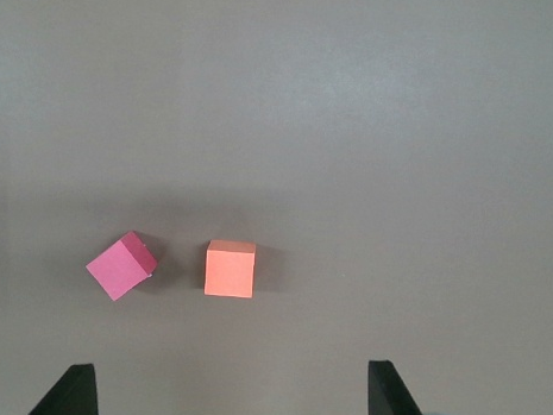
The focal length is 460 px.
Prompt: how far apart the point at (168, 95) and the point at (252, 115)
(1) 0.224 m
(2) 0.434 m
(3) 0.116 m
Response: 3

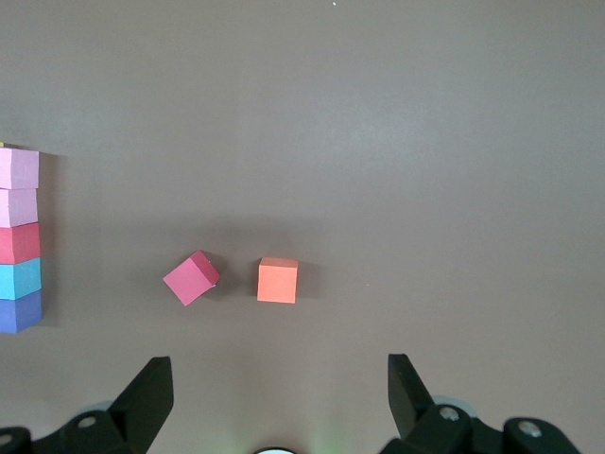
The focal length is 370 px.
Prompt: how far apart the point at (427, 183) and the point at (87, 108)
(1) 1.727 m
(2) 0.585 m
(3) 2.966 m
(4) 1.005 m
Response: 2

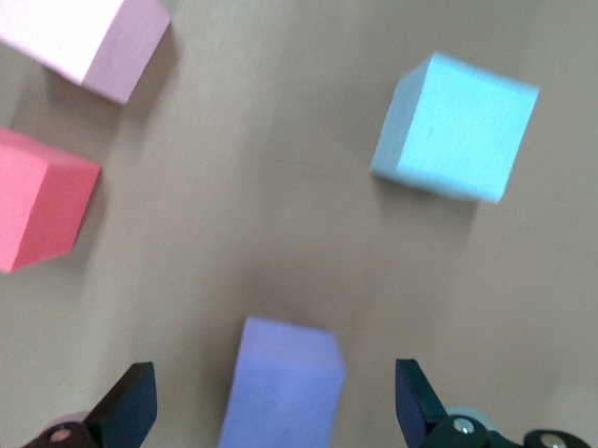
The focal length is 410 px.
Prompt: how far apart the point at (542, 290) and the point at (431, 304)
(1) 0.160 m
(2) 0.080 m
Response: 2

